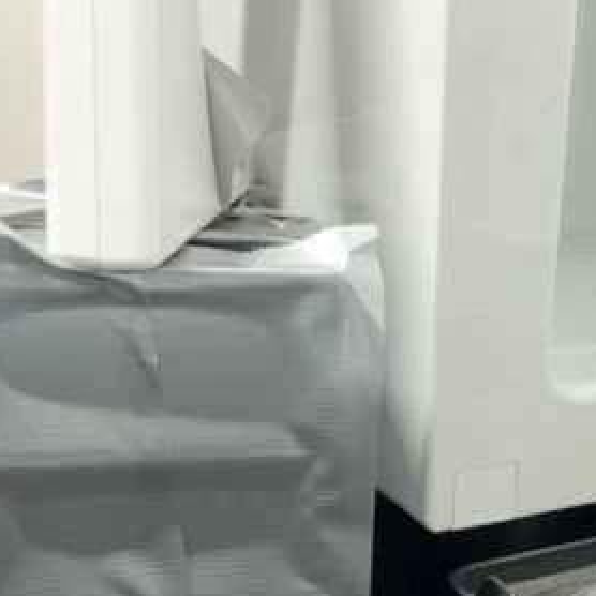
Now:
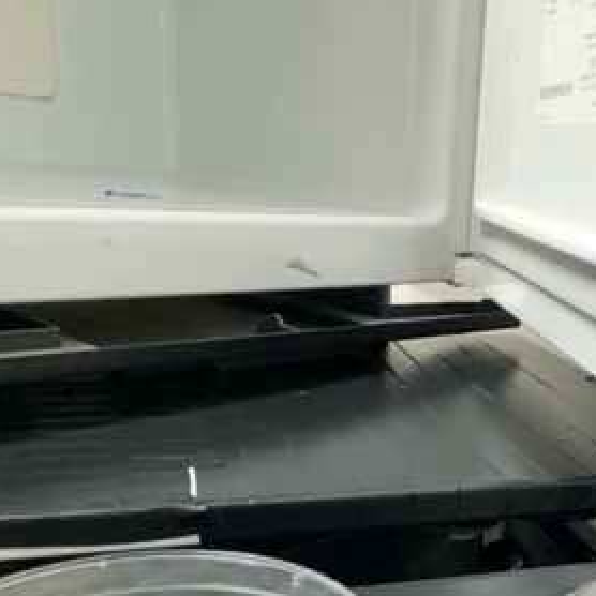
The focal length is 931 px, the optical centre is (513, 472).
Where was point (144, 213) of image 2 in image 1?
out of view
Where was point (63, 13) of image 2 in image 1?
[580, 61]
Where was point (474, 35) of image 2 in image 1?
out of view
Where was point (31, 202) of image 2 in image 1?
out of view
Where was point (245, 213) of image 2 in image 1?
out of view
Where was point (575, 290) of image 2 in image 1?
out of view
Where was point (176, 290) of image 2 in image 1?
out of view
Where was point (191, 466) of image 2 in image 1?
out of view
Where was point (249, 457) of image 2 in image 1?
out of view
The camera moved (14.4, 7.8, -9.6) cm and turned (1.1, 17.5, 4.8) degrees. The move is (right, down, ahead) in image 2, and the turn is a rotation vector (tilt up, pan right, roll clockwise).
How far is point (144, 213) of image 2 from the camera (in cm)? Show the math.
Match in image 1: out of view, so can't triangulate
Estimated depth ≈ 39.5 cm
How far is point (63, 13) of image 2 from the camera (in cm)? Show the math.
Match in image 1: (580, 61)
Lens distortion: too large to triangulate
Estimated depth ≈ 58.4 cm
